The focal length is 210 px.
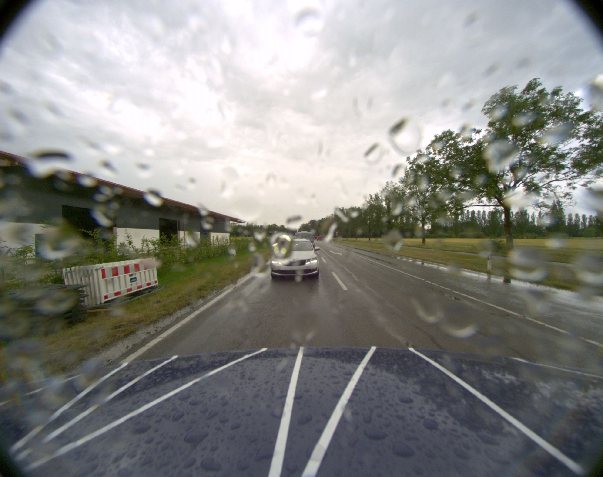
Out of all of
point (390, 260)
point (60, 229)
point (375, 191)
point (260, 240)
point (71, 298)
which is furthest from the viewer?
point (375, 191)

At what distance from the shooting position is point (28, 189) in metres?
18.2

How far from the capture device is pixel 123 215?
27.9 meters

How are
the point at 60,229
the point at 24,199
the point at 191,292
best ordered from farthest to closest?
the point at 60,229
the point at 24,199
the point at 191,292

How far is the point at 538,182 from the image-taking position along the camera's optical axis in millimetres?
17492

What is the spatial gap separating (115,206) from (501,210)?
4404 cm

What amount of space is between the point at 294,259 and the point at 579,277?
1026 centimetres

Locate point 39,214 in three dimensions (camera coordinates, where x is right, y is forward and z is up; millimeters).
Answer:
(-23565, 18975, 2364)

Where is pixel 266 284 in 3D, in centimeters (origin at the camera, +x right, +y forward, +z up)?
(-129, 741, -152)

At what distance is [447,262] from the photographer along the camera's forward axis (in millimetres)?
11123

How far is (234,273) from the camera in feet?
29.1

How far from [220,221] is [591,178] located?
6362 cm

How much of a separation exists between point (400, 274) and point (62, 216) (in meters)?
30.4

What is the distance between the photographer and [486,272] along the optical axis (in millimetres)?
8807

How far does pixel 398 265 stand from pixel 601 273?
725cm

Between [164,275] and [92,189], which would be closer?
[164,275]

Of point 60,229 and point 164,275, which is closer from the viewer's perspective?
point 164,275

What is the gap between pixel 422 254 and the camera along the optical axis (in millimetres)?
15689

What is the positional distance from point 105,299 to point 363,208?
5682cm

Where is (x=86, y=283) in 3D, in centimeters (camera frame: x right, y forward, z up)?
(-549, 538, -108)

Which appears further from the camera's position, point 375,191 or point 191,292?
point 375,191

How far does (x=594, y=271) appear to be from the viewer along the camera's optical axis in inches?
330

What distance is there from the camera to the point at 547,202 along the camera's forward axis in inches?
707
